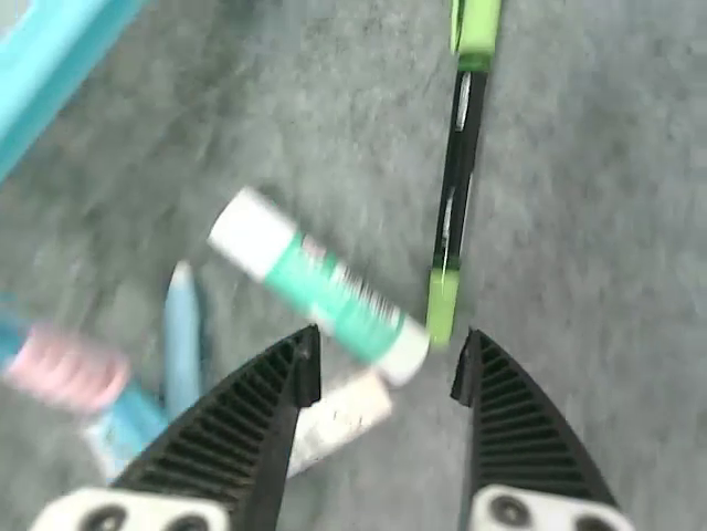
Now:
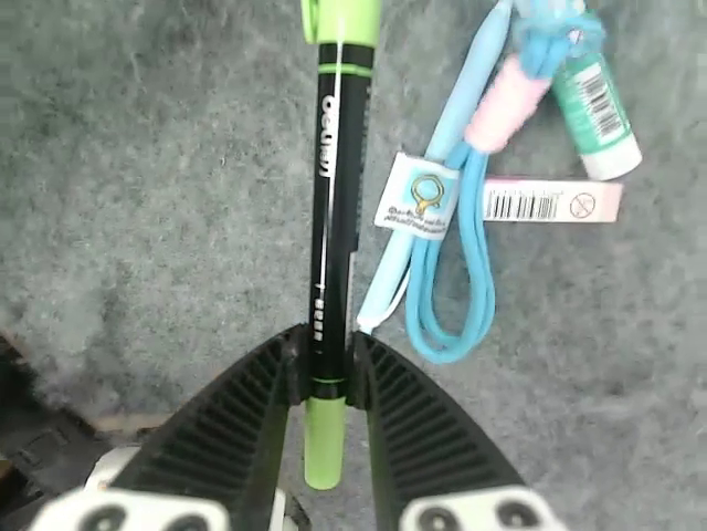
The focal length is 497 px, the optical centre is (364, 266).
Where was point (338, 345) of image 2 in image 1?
moved
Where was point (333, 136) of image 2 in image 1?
moved
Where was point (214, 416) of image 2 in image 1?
on the gripper
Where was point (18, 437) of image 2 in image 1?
out of view
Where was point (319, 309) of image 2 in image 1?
moved
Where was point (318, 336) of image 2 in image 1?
moved
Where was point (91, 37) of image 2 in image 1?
out of view
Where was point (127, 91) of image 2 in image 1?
out of view
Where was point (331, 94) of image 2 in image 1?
moved
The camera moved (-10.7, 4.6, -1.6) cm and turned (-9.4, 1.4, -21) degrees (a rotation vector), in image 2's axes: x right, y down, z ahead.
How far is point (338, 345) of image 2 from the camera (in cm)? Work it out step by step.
Match in image 1: it moved, so can't triangulate
Depth ≈ 12.7 cm
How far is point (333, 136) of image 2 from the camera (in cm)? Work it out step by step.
Match in image 1: it moved, so can't triangulate
Depth ≈ 10.8 cm
